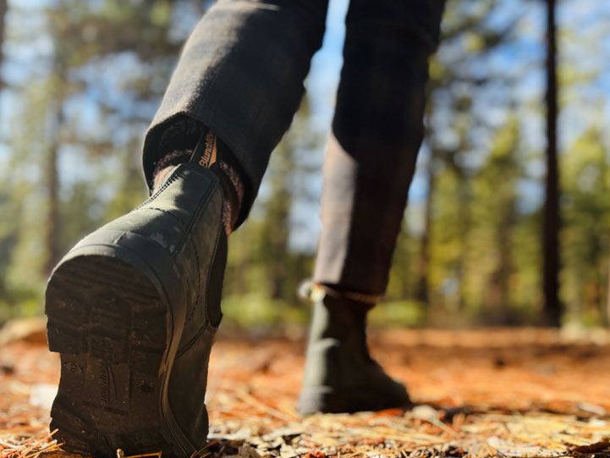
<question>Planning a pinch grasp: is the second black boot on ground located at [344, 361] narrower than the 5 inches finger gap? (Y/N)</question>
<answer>Y.</answer>
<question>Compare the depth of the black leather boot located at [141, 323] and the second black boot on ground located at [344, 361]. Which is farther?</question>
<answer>second black boot on ground</answer>
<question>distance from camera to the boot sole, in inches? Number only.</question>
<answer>23.1</answer>
